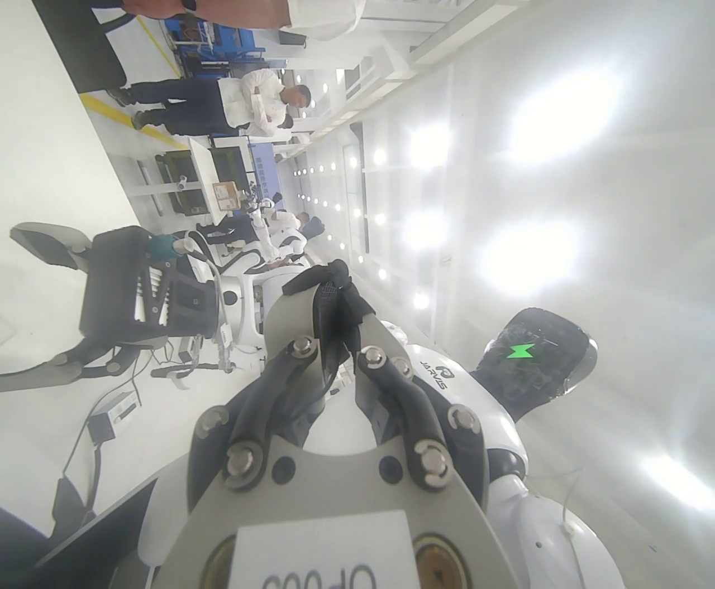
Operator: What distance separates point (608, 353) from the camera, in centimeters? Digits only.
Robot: 301.2
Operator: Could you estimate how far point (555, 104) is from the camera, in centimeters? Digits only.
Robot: 289.4
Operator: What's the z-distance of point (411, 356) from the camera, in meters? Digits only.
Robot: 0.534
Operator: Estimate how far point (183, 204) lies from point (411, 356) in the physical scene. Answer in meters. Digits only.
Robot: 2.987
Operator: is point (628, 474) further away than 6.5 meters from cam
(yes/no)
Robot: No.
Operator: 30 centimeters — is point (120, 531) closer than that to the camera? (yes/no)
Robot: No.
